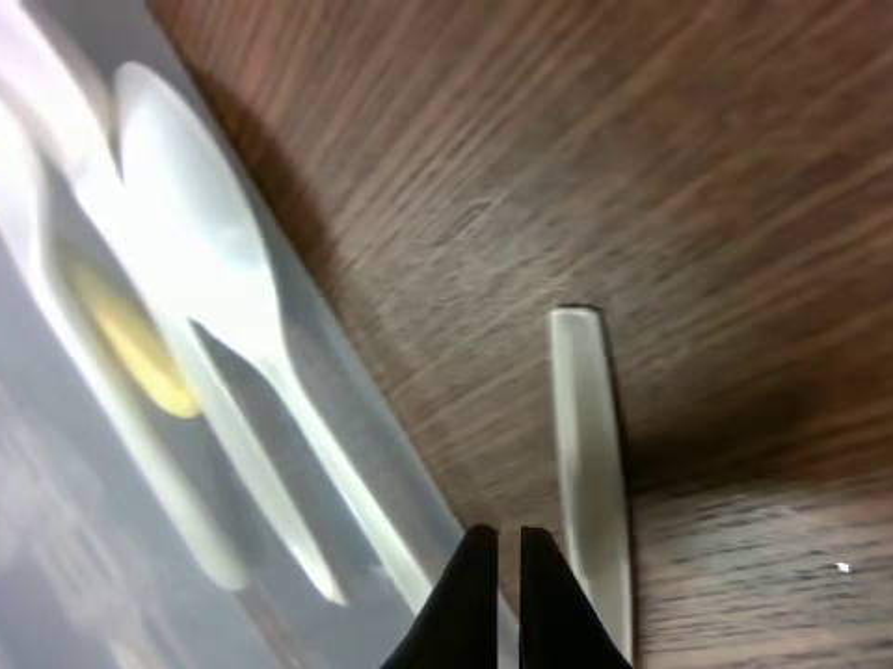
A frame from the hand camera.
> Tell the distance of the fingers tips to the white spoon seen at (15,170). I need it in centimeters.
13.7 cm.
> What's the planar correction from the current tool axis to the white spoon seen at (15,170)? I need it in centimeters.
Left by 11.1 cm, then up by 4.9 cm.
